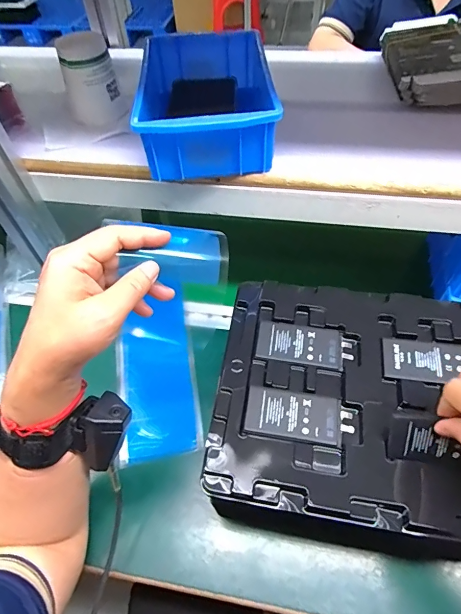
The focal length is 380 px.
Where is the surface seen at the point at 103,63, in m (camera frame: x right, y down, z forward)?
(-0.138, -0.266, 0.413)

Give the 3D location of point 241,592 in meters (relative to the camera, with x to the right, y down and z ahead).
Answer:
(0.011, 0.273, 0.368)

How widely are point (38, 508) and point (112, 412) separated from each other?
0.104 metres

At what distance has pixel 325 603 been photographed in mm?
363

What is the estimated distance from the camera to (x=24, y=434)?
0.914 feet

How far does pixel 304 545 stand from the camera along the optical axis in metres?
0.388

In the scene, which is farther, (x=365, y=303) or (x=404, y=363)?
(x=365, y=303)

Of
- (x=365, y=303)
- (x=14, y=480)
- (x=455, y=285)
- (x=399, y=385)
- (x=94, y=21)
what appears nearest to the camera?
(x=14, y=480)

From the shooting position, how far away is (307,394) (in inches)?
13.90

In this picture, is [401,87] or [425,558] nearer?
[425,558]

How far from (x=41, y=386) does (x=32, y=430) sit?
1.63 inches

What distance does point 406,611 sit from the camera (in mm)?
360

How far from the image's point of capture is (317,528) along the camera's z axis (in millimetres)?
393

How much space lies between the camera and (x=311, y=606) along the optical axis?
362 millimetres

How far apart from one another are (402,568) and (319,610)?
9.0cm

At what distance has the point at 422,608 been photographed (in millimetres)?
361

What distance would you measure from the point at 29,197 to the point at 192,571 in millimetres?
434

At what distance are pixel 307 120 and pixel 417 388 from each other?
31.2cm

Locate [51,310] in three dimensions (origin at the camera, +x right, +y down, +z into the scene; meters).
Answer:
(-0.115, 0.002, 0.244)

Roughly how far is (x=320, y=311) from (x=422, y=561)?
0.263 m

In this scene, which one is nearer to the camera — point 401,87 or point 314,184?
point 314,184

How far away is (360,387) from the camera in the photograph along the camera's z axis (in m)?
0.355

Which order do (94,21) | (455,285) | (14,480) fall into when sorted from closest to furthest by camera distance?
(14,480) < (455,285) < (94,21)
